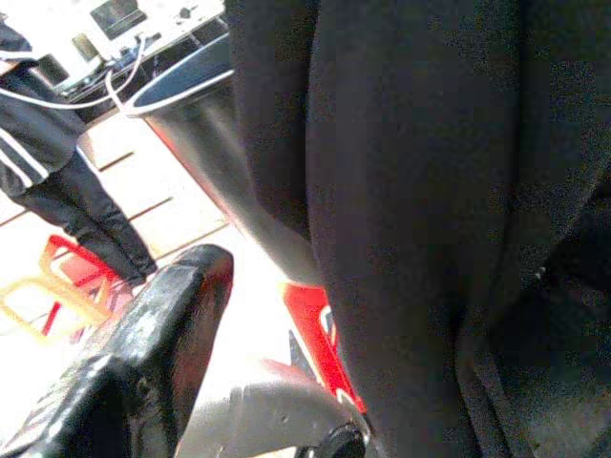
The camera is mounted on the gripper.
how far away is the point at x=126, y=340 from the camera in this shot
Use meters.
0.061
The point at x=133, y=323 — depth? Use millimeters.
63
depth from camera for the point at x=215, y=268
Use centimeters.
8.0
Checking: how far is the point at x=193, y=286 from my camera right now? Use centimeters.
6.9
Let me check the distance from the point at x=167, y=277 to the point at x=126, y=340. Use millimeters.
17
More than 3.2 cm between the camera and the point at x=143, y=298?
yes
